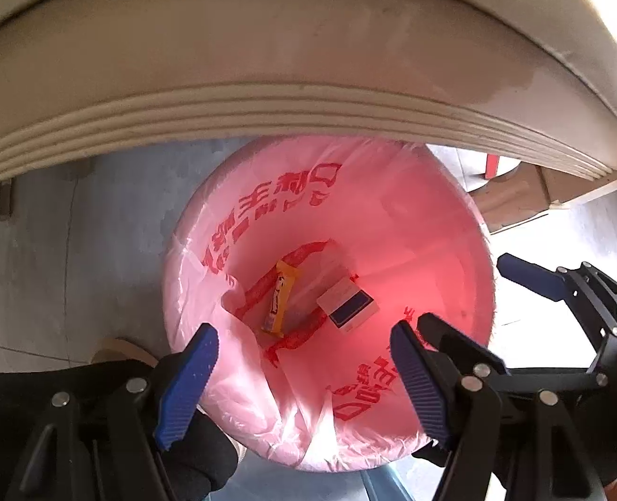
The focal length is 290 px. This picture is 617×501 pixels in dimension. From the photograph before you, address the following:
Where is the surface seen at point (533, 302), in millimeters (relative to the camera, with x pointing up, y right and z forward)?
(-128, 559, 556)

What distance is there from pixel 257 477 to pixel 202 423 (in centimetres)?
21.0

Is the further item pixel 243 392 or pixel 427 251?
pixel 427 251

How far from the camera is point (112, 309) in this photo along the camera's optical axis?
14.88 inches

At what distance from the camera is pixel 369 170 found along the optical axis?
0.244 m

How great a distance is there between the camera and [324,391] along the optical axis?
26.6 centimetres

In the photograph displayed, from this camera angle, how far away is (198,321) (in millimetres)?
182

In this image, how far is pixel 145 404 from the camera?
6.4cm

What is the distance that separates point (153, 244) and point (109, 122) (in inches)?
15.15

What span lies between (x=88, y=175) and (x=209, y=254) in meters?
0.401

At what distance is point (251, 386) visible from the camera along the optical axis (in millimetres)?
213

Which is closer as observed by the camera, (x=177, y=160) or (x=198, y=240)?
(x=198, y=240)

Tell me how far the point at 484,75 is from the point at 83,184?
570mm

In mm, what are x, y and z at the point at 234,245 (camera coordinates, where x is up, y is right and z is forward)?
(5, -72, 276)

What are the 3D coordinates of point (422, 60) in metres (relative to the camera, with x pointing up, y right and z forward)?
(0.058, 0.035, 0.070)

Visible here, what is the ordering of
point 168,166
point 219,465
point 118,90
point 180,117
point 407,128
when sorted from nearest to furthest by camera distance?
point 118,90
point 180,117
point 407,128
point 219,465
point 168,166

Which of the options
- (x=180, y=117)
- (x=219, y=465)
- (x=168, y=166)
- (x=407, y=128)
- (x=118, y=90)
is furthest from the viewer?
(x=168, y=166)

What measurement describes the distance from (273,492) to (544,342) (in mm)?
722

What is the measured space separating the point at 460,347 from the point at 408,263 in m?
0.209

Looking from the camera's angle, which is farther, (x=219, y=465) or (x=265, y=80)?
(x=219, y=465)

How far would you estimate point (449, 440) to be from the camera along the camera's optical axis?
0.202ft

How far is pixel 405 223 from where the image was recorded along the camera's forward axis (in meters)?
0.289

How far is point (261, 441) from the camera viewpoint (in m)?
0.151
